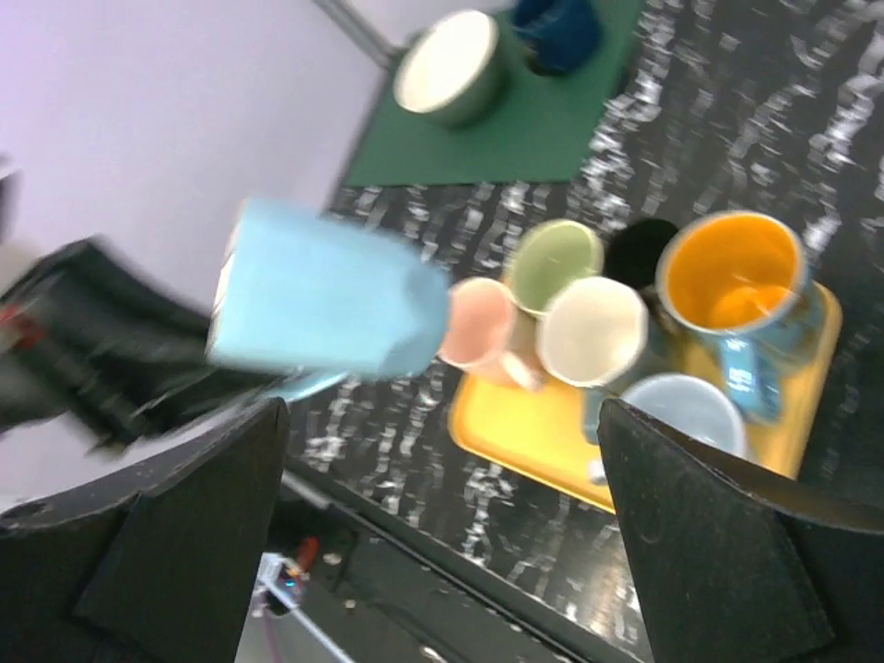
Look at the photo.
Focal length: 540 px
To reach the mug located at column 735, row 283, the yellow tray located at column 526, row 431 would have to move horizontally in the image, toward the right.
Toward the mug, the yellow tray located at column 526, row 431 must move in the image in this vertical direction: up.
